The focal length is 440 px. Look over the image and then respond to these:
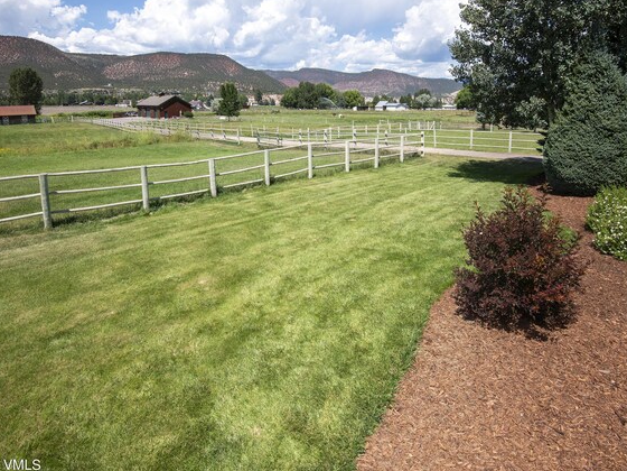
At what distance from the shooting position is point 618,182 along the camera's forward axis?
11.4 m

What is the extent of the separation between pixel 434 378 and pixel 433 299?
1.80 metres

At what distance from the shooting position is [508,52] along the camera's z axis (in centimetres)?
1353

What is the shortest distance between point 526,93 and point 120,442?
14.6 meters

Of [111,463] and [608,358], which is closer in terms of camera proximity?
[111,463]

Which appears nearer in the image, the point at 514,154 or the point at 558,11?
the point at 558,11

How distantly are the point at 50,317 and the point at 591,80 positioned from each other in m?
13.2

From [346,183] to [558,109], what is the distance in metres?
6.90

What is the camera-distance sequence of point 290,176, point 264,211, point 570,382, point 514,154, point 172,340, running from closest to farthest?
1. point 570,382
2. point 172,340
3. point 264,211
4. point 290,176
5. point 514,154

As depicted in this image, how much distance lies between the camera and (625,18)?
1177 centimetres

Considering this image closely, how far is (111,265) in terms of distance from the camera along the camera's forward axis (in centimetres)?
732

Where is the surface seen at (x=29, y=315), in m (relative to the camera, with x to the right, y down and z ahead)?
(-3.61, 1.02, 5.58)

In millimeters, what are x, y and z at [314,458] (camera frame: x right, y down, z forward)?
(4, 1712, 3372)

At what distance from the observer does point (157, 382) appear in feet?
14.0

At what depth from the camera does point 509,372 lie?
429 cm

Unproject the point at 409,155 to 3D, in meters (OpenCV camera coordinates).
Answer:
(4.73, -3.95, 21.68)

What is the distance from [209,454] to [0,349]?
303cm

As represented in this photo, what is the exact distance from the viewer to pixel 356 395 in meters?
4.05

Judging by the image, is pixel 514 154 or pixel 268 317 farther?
pixel 514 154

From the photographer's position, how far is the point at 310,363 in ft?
14.9

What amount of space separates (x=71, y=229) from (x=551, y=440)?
31.9 feet

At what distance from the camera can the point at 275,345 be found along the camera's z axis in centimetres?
489

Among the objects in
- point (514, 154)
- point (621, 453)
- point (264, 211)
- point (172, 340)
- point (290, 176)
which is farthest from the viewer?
point (514, 154)
